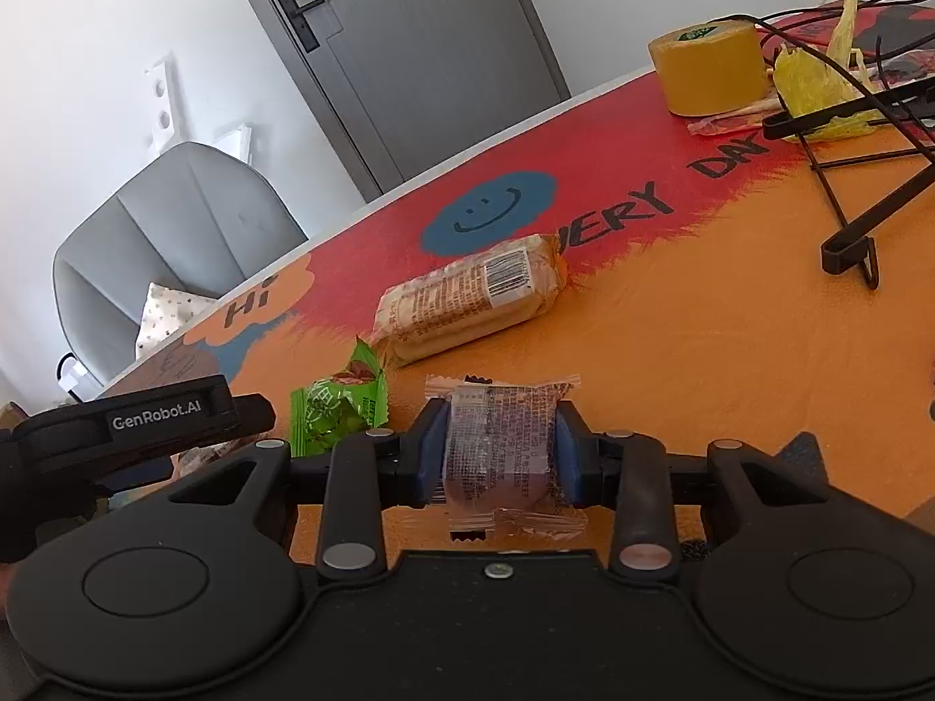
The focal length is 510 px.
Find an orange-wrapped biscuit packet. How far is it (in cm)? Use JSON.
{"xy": [482, 293], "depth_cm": 21.1}
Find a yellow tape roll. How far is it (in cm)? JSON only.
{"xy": [711, 67], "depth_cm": 28.0}
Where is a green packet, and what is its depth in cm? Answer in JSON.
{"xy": [347, 403], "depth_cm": 18.9}
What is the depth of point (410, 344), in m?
0.22
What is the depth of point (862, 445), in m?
0.11
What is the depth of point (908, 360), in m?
0.12
